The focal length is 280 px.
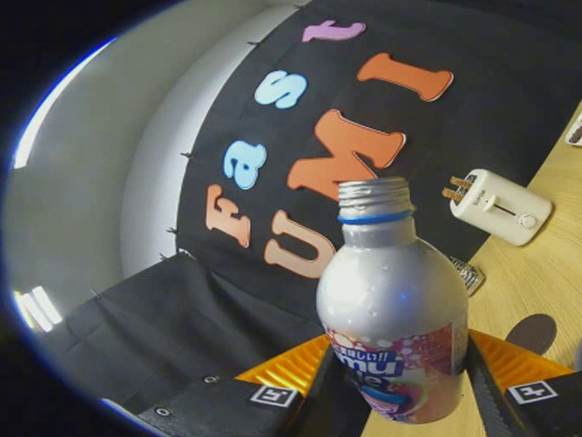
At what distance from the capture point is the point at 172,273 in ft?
4.91

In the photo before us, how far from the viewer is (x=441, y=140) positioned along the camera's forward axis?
69.8 centimetres

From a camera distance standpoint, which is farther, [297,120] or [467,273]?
[297,120]

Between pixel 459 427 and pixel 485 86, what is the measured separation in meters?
0.93

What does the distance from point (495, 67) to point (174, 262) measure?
1.81 meters

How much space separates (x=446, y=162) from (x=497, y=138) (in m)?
0.18

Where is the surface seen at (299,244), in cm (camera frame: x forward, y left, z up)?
(114.5, -3.1, -12.0)

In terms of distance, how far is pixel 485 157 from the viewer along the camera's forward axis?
0.64 m

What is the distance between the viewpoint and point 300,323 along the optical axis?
1333 mm

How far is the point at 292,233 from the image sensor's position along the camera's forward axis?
1.14 metres

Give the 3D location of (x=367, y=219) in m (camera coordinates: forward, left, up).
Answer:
(0.095, -0.027, 0.000)

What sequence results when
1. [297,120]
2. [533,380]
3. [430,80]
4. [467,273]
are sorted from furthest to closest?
1. [297,120]
2. [430,80]
3. [467,273]
4. [533,380]

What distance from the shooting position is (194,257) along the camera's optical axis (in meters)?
1.59

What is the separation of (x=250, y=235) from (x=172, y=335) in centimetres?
69.2

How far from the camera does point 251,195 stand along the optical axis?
45.95 inches

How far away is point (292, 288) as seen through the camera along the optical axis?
4.214ft

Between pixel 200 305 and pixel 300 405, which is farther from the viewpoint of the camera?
pixel 200 305

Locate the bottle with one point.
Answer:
(392, 310)
